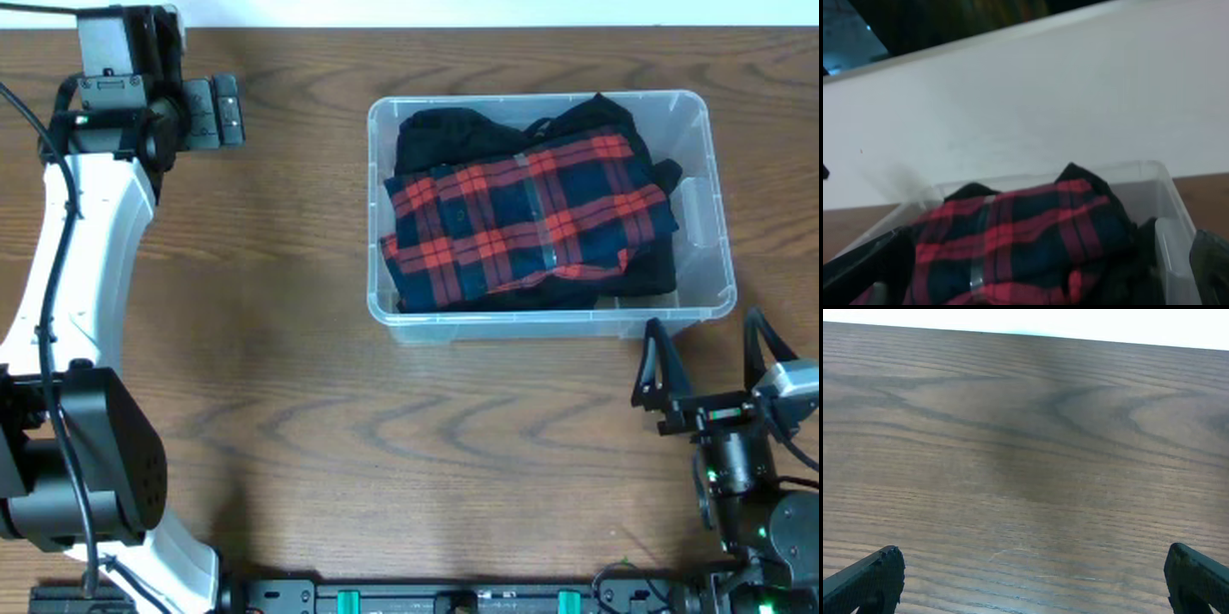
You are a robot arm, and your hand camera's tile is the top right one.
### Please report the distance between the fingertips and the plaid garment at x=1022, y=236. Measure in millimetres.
About 181 millimetres straight-line.

